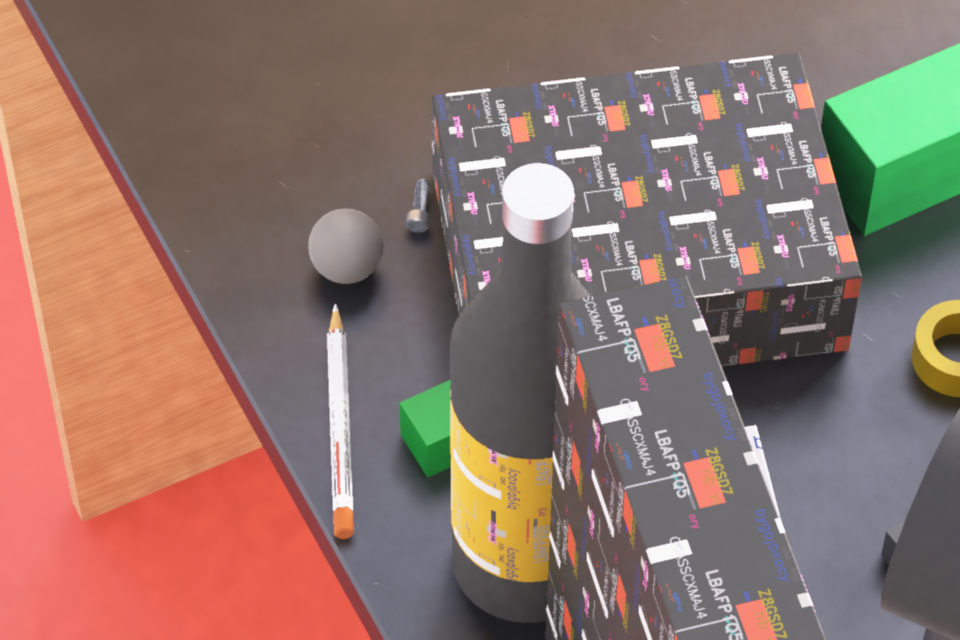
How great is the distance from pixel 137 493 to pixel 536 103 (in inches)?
31.42

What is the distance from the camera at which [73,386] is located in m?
2.19

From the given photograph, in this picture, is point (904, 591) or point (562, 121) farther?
point (562, 121)

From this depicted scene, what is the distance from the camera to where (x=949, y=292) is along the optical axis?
164.5 centimetres

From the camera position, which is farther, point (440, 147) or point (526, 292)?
point (440, 147)

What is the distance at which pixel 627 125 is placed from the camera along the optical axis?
1625 millimetres

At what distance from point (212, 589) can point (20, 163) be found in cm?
45.0

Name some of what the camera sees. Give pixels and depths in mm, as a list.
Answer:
- bottle [511,402]: 1374 mm
- ball [345,246]: 1617 mm

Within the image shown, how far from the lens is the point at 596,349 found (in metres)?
1.27

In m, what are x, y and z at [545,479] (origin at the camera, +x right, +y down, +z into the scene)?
(0.030, 0.074, 1.420)

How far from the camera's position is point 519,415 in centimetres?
137.7

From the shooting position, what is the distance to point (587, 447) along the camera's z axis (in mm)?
1298

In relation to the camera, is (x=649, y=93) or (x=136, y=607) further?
(x=136, y=607)

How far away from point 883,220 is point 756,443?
0.23m

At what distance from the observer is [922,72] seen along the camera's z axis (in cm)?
165.5

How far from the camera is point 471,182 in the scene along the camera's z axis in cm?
160.2

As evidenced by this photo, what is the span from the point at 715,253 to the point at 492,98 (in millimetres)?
153

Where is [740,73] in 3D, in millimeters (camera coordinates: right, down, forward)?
(139, -132, 1645)
